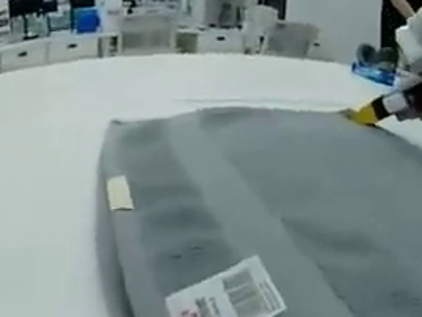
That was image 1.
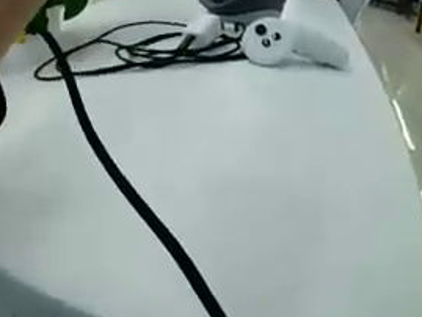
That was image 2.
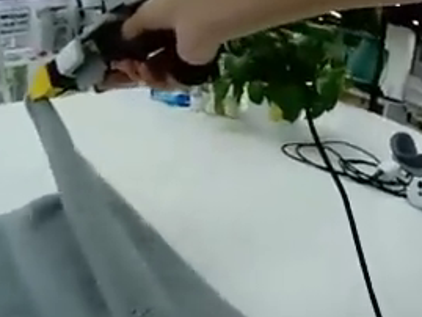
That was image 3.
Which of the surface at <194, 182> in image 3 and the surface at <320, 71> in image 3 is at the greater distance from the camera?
The surface at <320, 71> in image 3 lies farther out.
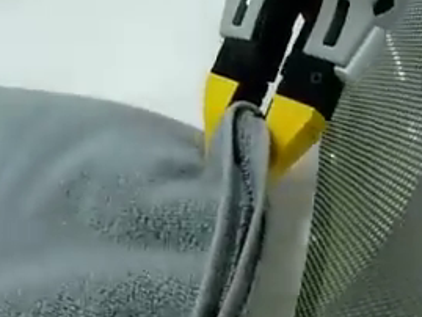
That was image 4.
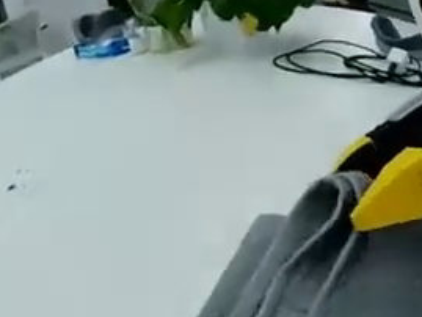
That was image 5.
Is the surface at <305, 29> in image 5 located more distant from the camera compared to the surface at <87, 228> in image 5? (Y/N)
Y
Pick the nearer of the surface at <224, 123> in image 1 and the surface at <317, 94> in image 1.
The surface at <224, 123> in image 1, I think.
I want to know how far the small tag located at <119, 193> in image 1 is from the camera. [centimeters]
Looks like 23.5 cm.
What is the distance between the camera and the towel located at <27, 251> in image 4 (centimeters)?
Approximately 14.4 cm.
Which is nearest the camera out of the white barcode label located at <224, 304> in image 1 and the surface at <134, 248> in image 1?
The white barcode label located at <224, 304> in image 1 is the nearer one.
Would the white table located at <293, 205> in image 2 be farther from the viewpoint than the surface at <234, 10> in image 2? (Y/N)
N
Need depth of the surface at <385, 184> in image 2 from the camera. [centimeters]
Depth: 21.7 cm.
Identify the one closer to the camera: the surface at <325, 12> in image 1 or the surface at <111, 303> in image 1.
That's the surface at <111, 303> in image 1.
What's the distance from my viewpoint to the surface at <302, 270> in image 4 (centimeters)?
That's 14.9 cm.
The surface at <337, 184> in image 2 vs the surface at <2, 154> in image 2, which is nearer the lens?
Looks like the surface at <337, 184> in image 2.
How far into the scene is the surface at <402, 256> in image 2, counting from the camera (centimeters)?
The camera is 16.3 cm from the surface at <402, 256> in image 2.
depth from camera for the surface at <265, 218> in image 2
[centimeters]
The surface at <265, 218> in image 2 sits about 18.8 cm away.
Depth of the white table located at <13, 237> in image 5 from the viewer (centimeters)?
25.0 cm from the camera.
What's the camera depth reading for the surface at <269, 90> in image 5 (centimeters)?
Roughly 48.2 cm from the viewpoint.
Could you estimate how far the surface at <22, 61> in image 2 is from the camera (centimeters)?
About 51.6 cm from the camera.
